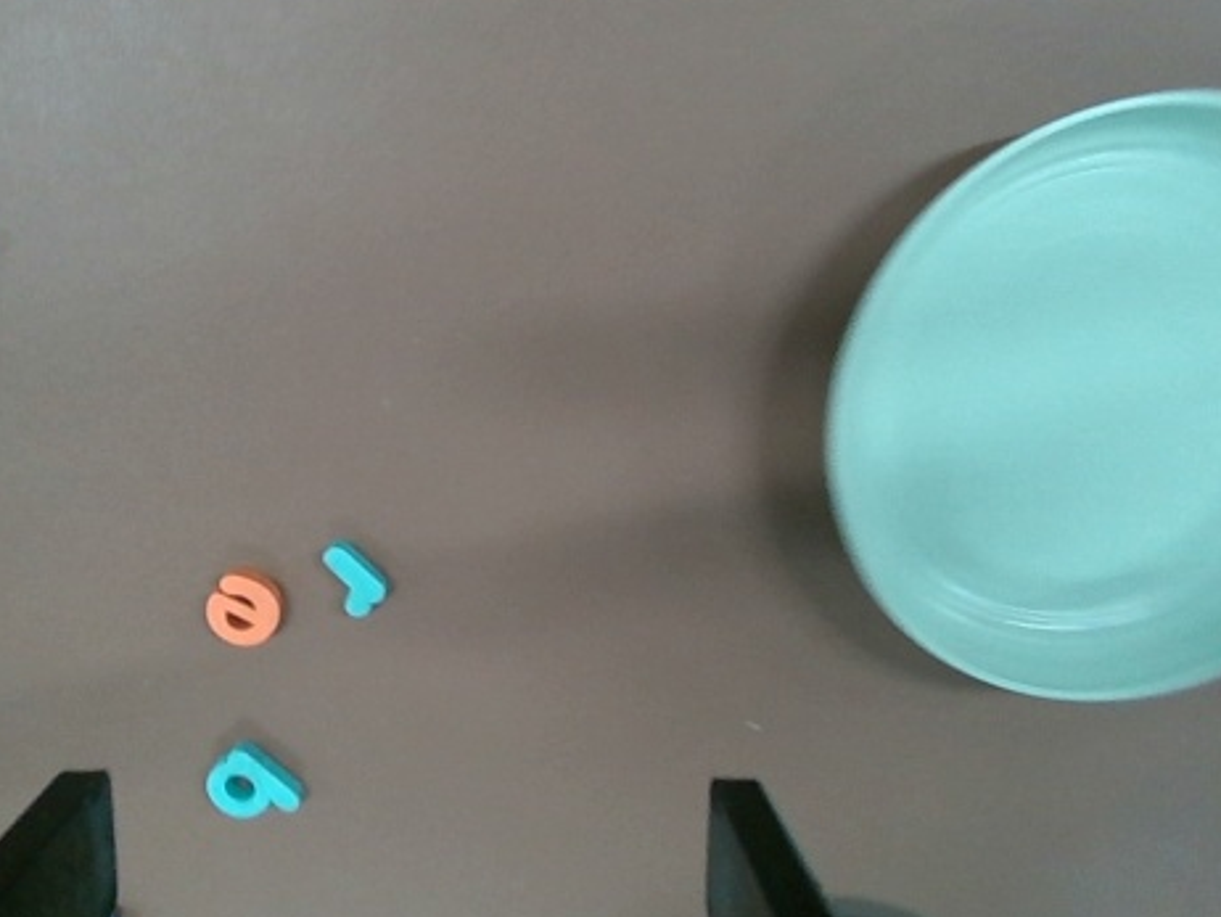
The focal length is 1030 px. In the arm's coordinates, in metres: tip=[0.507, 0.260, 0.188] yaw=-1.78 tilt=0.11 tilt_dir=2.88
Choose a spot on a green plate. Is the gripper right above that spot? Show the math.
Green plate: pixel (1076, 410)
Spot straight below the gripper: (453, 478)
Error right in the picture ≈ 0.212 m
Error up in the picture ≈ 0.023 m
Picture right, in the arm's axes = (cos(yaw), sin(yaw)) = (cos(-1.78), sin(-1.78)) = (-0.208, -0.978)
Picture up, in the arm's axes = (-sin(yaw), cos(yaw)) = (0.978, -0.208)
Move = error right × picture right + error up × picture up = 0.212 × (-0.208, -0.978) + 0.023 × (0.978, -0.208) = (-0.022, -0.212) m
Goal = tip + move = (0.507, 0.260) + (-0.022, -0.212) = (0.485, 0.048) m
Length of the move = √((-0.022)² + (-0.212)²) = 0.213 m
Lined up (within 0.02 m)? 0.213 ≥ 0.02, so no
